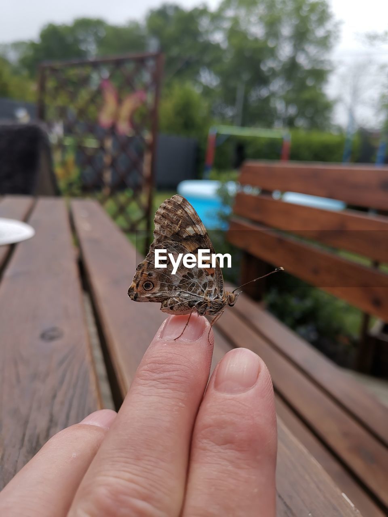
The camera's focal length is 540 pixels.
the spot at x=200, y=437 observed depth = 0.139 m
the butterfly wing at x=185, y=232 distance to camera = 0.144 m
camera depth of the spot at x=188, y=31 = 0.167 m
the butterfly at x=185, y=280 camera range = 0.142 m
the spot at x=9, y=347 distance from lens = 0.176 m
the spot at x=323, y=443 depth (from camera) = 0.183 m
